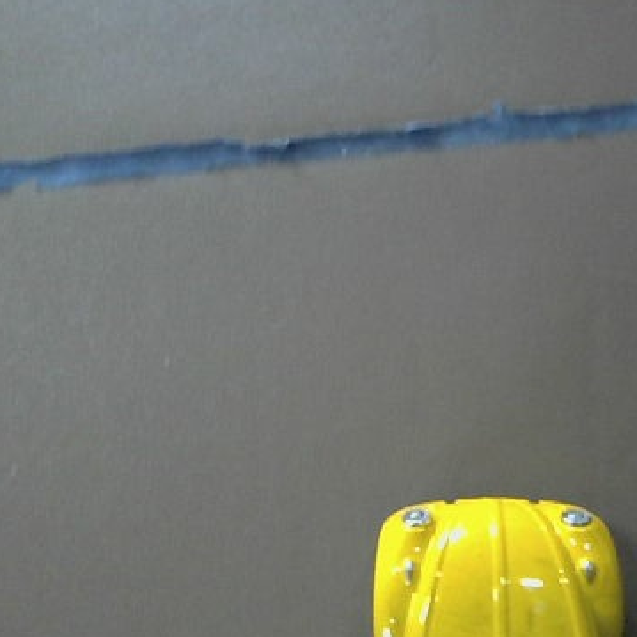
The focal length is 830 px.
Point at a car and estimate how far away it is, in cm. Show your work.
Pixel: (497, 591)
Endpoints: (373, 599), (623, 599)
Size in pixels = 623 - 373 = 250 px
Actual size: about 4.5 cm
Distance from the camera = focal length * actual size / size in pixels = 830 * 4.5 / 250 = 14.9 cm
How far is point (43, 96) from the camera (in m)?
0.22
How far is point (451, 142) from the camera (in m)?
0.21
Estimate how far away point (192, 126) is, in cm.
21.8
